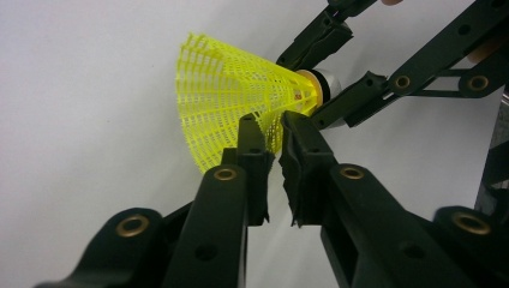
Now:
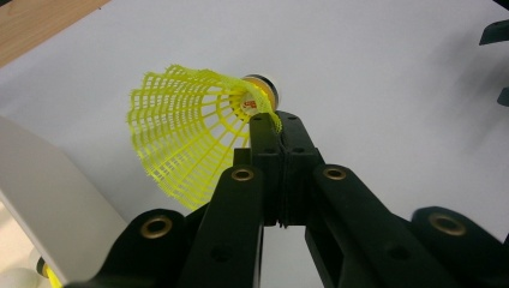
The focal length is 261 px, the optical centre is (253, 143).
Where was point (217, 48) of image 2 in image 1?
out of view
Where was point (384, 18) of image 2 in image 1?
out of view
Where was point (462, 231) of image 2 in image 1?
on the gripper
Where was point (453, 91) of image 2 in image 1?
out of view
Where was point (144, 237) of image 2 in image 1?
on the gripper
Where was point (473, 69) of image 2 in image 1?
out of view
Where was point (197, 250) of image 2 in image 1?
on the gripper
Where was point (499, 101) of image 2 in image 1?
out of view
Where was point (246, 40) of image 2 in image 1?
out of view
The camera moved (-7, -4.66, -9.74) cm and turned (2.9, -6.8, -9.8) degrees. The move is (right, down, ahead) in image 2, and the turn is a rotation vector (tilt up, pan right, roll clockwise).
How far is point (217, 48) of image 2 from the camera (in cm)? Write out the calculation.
In image 1: out of view, so can't triangulate
Estimated depth ≈ 30.9 cm
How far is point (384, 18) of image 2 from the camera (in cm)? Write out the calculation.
In image 1: out of view, so can't triangulate
Estimated depth ≈ 35.1 cm
